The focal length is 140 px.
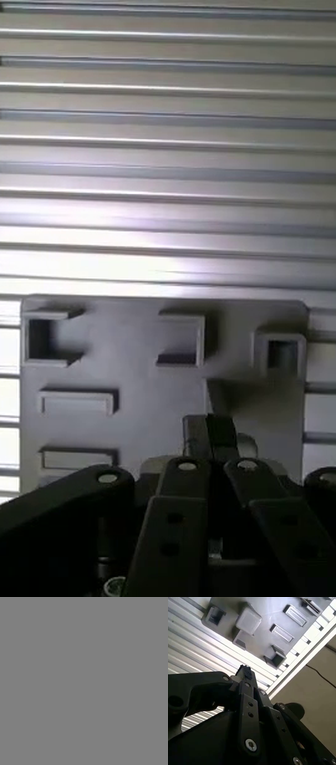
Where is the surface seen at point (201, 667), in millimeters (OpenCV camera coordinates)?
(-136, -37, 376)

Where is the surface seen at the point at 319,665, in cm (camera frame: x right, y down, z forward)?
(58.9, -14.1, 131.4)

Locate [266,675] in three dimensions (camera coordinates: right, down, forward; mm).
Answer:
(41, -14, 412)

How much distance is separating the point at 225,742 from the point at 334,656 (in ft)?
4.688

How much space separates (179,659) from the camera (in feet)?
1.169

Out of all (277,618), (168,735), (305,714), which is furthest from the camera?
(305,714)

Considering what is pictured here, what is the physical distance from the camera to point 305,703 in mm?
1575

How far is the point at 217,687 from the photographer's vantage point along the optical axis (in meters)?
0.099

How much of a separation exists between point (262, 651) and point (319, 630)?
143 millimetres

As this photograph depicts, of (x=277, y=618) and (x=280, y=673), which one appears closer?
(x=277, y=618)

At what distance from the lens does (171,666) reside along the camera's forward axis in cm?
36.5

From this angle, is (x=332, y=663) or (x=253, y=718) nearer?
(x=253, y=718)

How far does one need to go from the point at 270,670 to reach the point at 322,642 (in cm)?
14.5

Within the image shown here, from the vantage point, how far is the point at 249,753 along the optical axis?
5.9 cm

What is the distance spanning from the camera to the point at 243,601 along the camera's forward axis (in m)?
0.296

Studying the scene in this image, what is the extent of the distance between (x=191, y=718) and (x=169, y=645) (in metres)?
0.254

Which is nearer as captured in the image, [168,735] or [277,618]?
[168,735]

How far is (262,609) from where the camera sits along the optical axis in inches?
12.10

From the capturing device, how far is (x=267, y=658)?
365 millimetres

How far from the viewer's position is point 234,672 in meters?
0.396

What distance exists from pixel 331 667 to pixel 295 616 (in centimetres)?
120.1

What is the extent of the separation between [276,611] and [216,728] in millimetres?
305

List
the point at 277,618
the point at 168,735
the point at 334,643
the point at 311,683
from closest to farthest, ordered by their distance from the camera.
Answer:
the point at 168,735 < the point at 277,618 < the point at 334,643 < the point at 311,683
